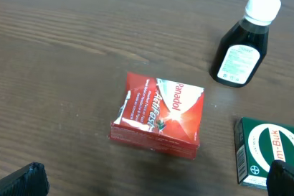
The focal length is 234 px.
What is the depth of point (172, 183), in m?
0.214
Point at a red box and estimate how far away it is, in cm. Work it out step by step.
Pixel: (161, 114)
Endpoints: (122, 105), (200, 124)
Size in the image = √((200 - 122)² + (124 - 105)²) = 80 px
Actual size ≈ 7.6 cm
Distance from the camera = focal length × actual size / size in the image = 234 × 7.6 / 80 = 22.2 cm
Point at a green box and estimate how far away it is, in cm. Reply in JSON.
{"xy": [273, 152], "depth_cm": 21.4}
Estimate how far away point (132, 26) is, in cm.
36.3
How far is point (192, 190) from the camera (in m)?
0.211
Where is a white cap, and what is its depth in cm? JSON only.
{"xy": [262, 8], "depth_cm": 22.6}
